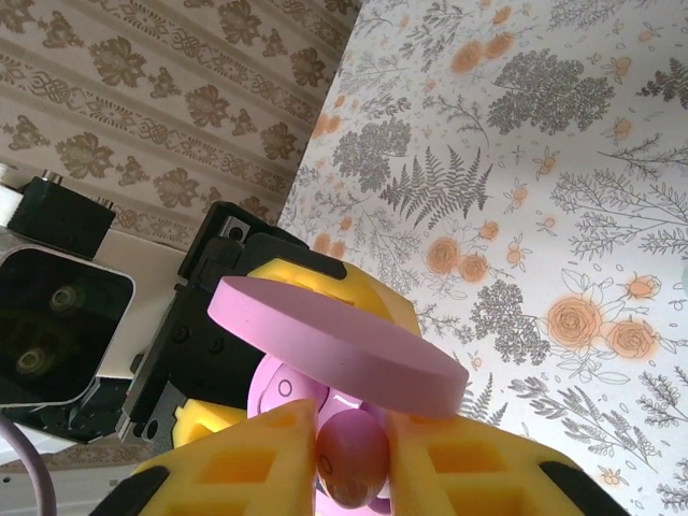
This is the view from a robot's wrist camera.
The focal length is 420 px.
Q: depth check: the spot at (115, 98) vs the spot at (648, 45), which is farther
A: spot at (115, 98)
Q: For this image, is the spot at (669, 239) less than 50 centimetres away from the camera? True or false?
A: true
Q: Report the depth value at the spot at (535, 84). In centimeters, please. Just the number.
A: 41.2
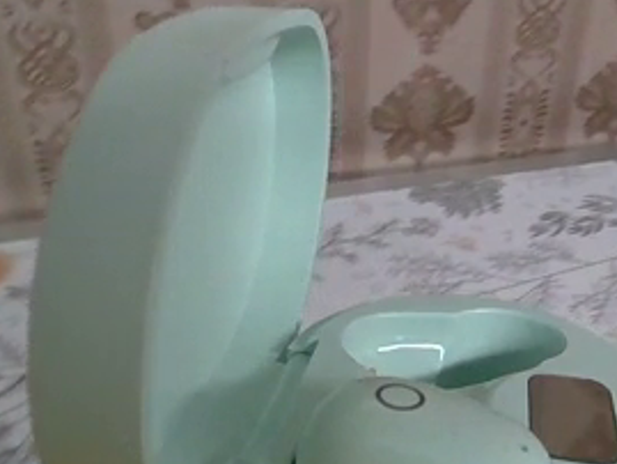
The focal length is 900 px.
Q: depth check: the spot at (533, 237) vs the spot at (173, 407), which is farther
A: spot at (533, 237)
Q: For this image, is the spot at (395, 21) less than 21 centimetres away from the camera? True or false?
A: false
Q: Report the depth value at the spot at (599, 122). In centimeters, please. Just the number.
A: 59.2
